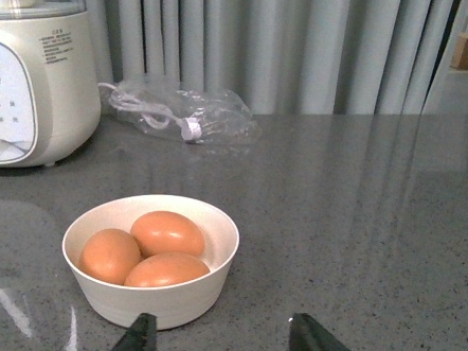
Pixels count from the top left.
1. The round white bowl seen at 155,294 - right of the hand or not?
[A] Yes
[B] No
[B] No
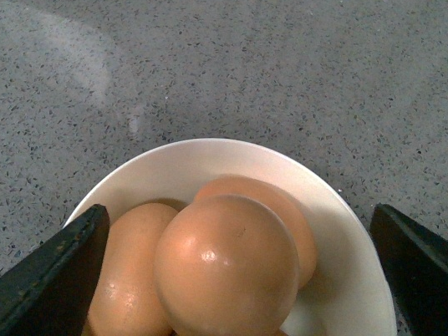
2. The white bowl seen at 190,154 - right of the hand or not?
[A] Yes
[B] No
[B] No
